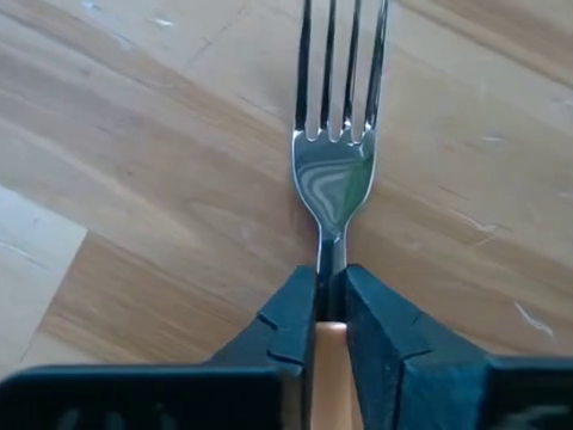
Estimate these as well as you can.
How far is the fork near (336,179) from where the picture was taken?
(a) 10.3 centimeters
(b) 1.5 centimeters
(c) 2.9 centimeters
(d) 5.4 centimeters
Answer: a
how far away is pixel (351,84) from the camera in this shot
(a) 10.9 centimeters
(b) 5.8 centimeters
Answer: a
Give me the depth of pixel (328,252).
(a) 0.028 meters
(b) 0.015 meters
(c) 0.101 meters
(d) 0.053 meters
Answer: c
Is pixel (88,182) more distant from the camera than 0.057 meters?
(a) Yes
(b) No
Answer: a
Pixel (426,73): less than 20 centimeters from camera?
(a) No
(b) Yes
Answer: b
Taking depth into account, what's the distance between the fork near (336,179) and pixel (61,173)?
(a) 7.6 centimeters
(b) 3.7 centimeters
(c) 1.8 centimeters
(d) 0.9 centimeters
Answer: a
